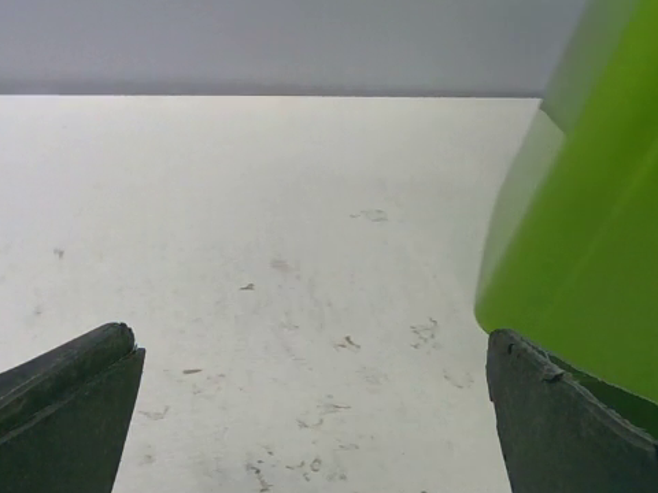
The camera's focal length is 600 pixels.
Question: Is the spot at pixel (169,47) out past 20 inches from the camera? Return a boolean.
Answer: True

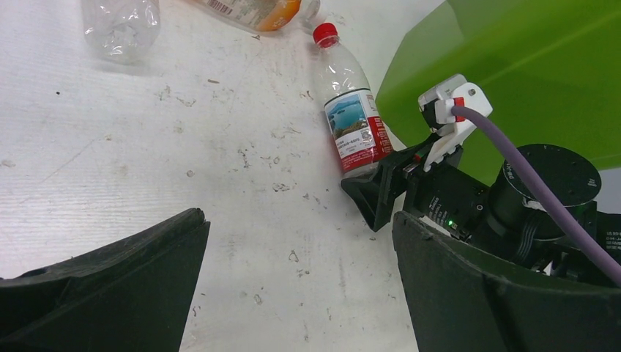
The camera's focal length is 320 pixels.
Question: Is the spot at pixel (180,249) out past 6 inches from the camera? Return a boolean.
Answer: False

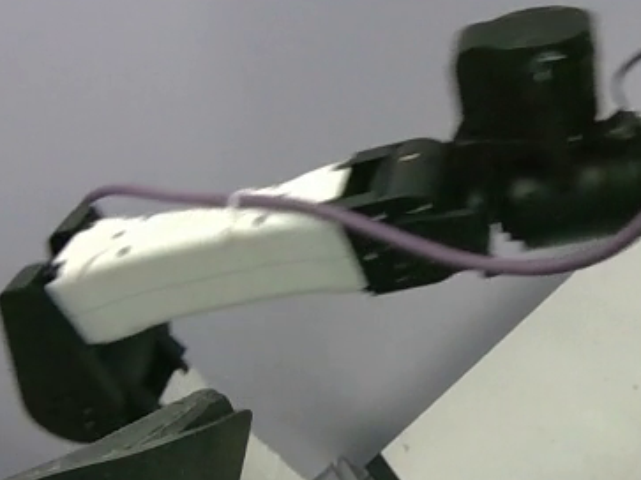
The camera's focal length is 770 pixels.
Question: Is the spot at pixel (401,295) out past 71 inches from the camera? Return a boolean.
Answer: False

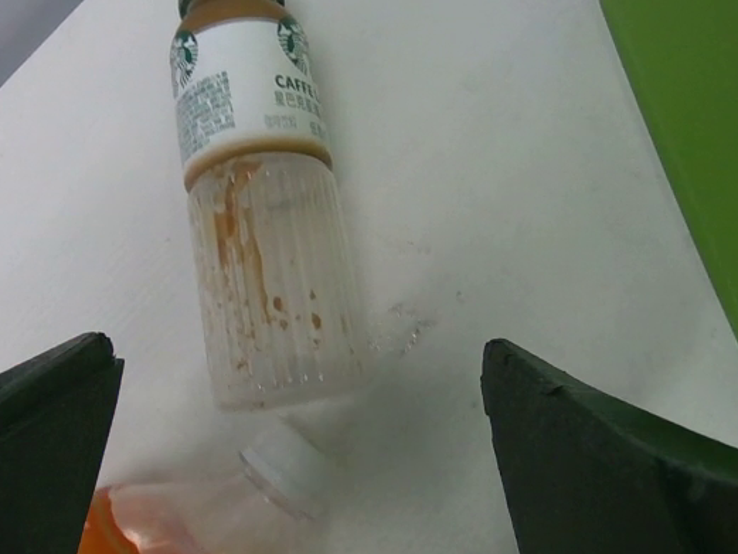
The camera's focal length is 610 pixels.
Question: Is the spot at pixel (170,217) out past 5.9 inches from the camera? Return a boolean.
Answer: True

